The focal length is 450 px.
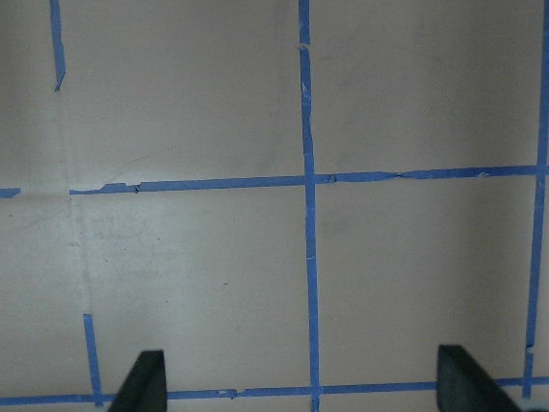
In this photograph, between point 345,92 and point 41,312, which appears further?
point 41,312

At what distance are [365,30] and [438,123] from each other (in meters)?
0.117

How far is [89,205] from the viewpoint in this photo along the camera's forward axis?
45.8cm

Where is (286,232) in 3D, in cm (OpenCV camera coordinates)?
(1.2, 2.8, 46.8)

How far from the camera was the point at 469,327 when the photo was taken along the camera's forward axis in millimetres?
494

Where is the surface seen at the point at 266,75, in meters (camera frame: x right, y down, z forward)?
(-0.008, -0.128, 0.435)

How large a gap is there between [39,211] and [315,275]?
29.6cm

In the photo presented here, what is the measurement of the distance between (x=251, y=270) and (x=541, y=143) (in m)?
0.322

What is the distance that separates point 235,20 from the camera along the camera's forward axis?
424 mm

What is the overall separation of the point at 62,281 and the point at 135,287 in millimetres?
78

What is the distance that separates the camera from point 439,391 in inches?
5.76

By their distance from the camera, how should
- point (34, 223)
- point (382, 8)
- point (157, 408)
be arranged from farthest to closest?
1. point (34, 223)
2. point (382, 8)
3. point (157, 408)

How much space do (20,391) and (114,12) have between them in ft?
1.386

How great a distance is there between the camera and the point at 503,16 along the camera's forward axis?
0.428 meters

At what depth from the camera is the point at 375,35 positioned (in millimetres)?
429

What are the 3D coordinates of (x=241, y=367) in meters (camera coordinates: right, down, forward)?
(-0.037, 0.179, 0.499)

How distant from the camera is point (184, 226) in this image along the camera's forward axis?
18.29 inches

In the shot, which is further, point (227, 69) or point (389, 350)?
point (389, 350)

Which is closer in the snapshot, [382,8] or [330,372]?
[382,8]

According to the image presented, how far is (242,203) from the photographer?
46.1 centimetres

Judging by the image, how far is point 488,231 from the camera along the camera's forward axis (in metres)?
0.472

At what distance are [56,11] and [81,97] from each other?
0.083 meters

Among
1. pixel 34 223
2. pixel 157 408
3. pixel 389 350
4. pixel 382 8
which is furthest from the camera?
pixel 389 350
